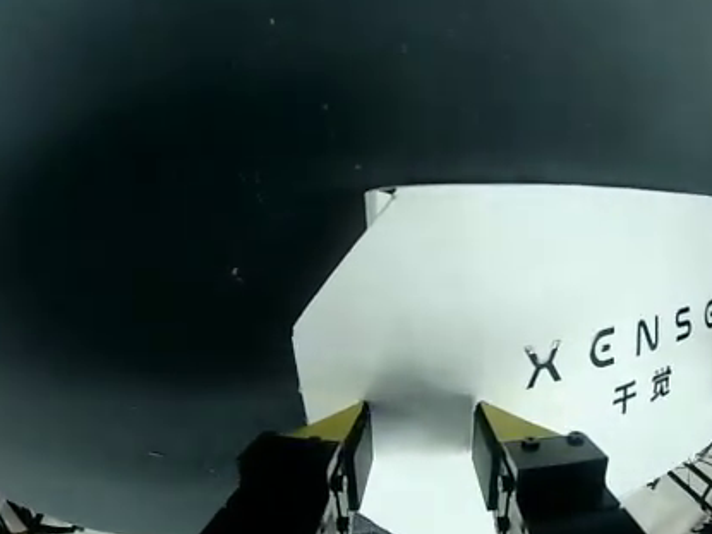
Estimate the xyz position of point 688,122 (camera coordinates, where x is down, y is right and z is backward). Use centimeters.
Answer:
(-10.0, 20.8, -14.4)

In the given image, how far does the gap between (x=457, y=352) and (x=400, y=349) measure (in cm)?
1.8

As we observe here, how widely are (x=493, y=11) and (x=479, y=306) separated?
0.134 metres

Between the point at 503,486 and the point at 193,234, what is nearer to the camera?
the point at 503,486

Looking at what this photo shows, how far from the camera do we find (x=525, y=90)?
0.136 meters

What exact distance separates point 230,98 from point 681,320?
22.7 centimetres

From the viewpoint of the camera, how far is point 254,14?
12.1 cm

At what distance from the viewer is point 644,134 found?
0.144 meters

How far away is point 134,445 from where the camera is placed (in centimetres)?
15.4

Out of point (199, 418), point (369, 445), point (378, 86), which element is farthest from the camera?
point (199, 418)

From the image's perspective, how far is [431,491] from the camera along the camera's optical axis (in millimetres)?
116

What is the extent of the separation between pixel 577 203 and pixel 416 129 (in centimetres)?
6.9

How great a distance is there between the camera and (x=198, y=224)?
0.448 feet

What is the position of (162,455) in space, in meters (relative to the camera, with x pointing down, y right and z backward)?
(0.098, -0.110, -0.156)

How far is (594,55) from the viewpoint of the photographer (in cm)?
13.4

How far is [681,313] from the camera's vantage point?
11.9cm

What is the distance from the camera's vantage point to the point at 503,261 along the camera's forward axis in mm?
110

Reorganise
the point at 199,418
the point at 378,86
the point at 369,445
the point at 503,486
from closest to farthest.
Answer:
1. the point at 503,486
2. the point at 369,445
3. the point at 378,86
4. the point at 199,418

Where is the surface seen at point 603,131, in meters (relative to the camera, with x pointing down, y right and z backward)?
(-0.072, 0.121, -0.142)

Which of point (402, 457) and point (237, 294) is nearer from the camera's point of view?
point (402, 457)

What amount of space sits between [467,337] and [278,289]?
7.7 centimetres

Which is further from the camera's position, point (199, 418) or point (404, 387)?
point (199, 418)

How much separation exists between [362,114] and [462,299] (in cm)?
8.1
